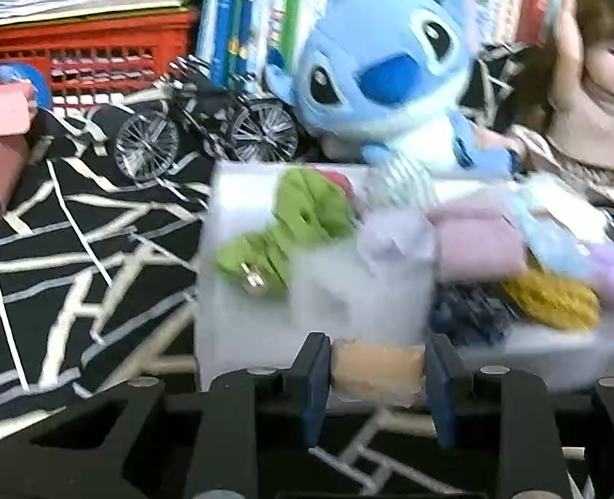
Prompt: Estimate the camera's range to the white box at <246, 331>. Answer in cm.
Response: It's 29.3cm away.

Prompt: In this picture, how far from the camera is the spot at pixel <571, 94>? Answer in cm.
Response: Maybe 47.0cm.

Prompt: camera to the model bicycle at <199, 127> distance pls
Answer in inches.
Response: Its depth is about 18.4in.

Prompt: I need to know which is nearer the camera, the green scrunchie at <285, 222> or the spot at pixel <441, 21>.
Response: The green scrunchie at <285, 222>, it seems.

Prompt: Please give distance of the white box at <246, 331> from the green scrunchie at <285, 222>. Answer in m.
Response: Approximately 0.063m.

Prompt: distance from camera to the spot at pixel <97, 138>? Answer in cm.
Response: Around 45.7cm.

